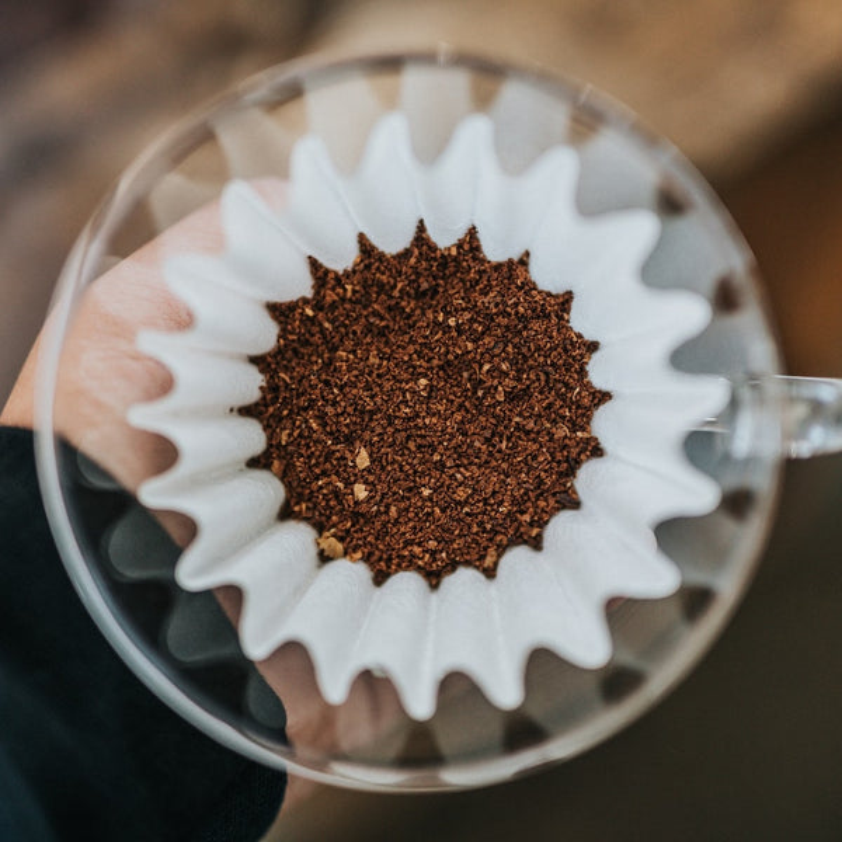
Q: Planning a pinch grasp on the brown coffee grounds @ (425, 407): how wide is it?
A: 0.055 m
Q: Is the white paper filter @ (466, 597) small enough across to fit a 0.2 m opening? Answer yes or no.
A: yes
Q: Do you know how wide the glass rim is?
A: 0.115 m
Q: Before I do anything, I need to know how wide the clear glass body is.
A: 0.115 m
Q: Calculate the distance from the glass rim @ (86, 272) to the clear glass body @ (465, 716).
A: 0.091 m
